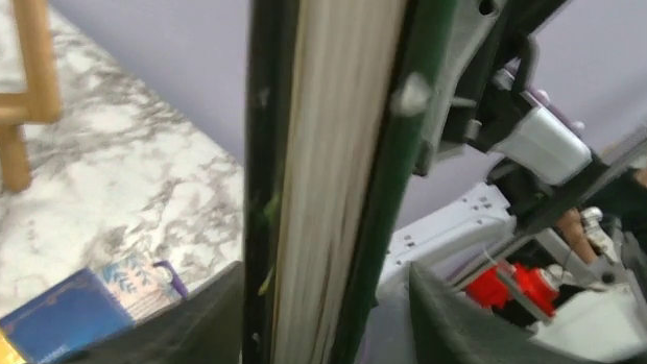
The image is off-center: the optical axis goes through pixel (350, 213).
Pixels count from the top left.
Operator: Work out the vector from the gripper's fingertips to the blue book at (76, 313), giving x, y, z in centimetres along the camera axes x right, y down, z forward.
Robot: (-21.1, 6.1, 20.9)
